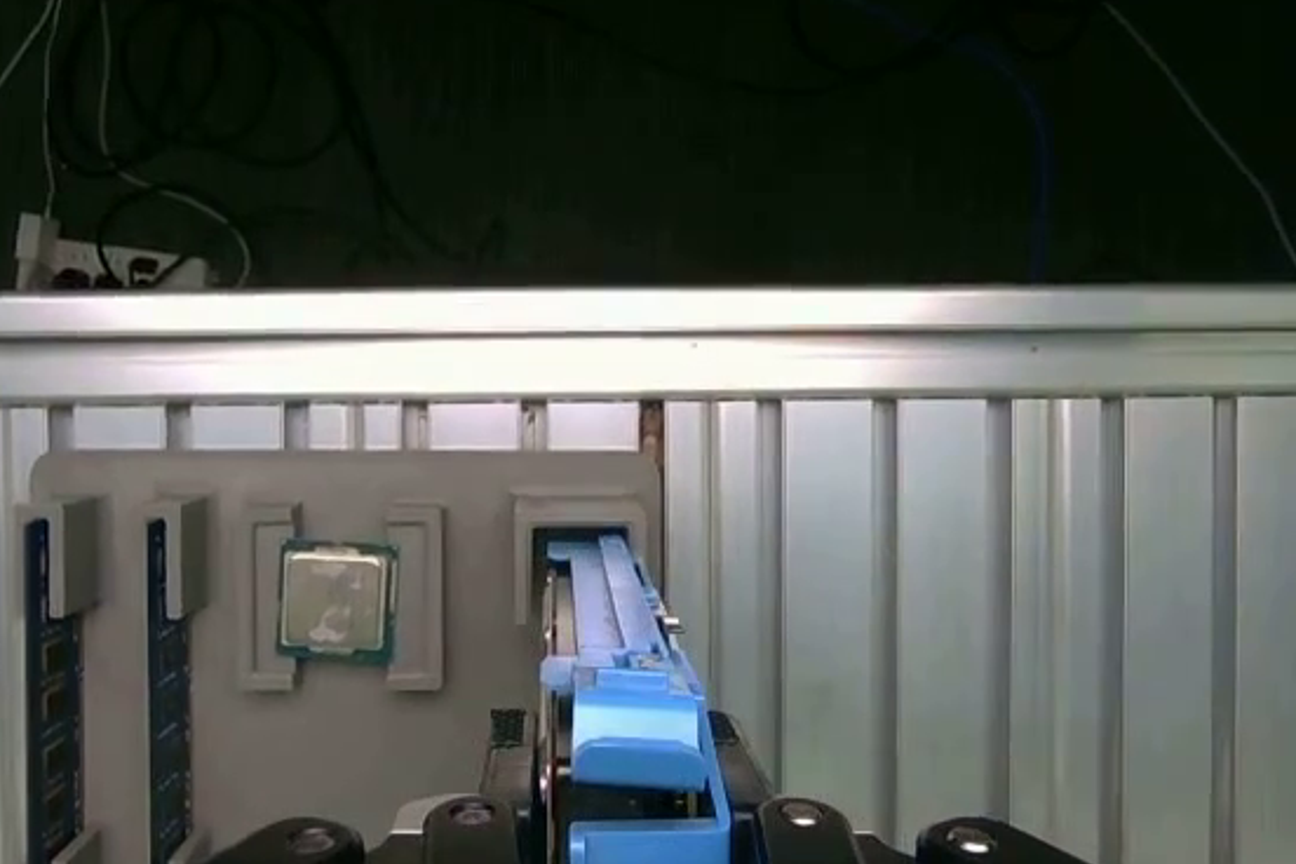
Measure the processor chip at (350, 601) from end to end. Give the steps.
Actual size ≈ 3.5 cm
Edges: (281, 596), (391, 605)
Apparent size = sqrt((391 - 281)^2 + (605 - 596)^2) = 110 px
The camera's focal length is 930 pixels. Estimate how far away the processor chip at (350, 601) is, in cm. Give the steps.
Distance = focal length * actual size / apparent size = 930 * 3.5 / 110 = 29.6 cm
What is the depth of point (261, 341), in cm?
31.3
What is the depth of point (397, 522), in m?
0.297
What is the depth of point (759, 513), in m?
0.316
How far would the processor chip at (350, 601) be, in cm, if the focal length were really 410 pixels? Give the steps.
Distance = focal length * actual size / apparent size = 410 * 3.5 / 110 = 13.0 cm
